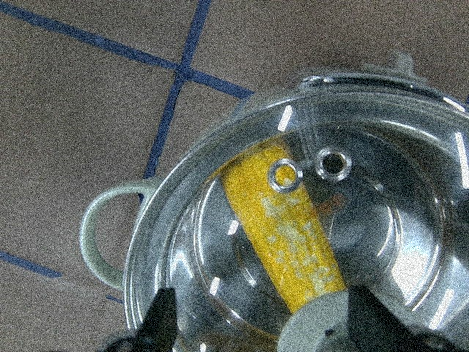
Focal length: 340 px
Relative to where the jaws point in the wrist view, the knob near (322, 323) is 0.4 cm down.
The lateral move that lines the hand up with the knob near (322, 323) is 2.6 cm to the right.
